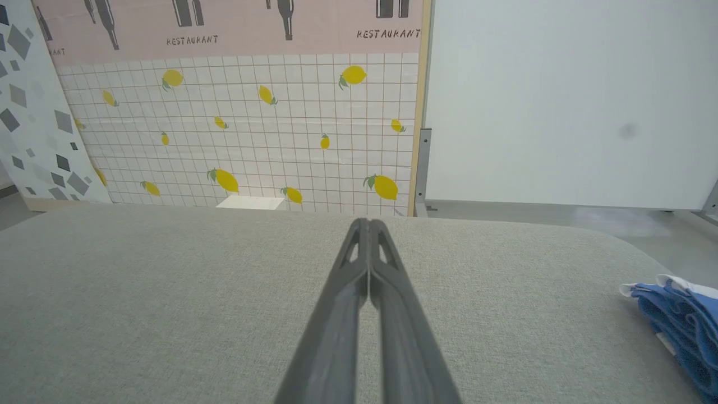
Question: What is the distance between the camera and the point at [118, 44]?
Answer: 85.3 cm

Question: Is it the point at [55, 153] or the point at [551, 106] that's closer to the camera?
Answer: the point at [551, 106]

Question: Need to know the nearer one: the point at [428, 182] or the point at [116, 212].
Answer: the point at [116, 212]

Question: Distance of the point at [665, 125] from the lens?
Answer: 86.7 cm

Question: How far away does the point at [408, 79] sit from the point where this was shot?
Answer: 79.2 cm

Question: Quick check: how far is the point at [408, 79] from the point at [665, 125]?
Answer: 87.9 cm

